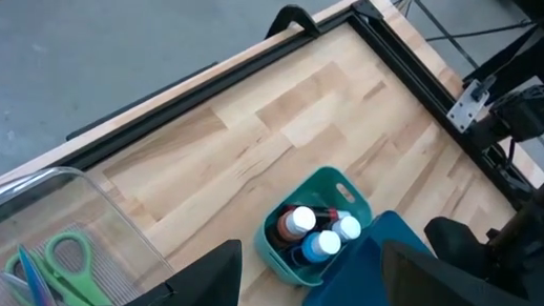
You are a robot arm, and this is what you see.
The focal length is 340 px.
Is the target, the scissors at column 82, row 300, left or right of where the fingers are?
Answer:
Left.
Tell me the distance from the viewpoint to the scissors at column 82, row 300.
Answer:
About 33.6 cm.
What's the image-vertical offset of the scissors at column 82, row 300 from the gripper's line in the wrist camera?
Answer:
16.0 cm down.
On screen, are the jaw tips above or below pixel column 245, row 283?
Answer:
Above.
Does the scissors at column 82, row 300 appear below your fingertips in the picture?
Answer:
Yes.
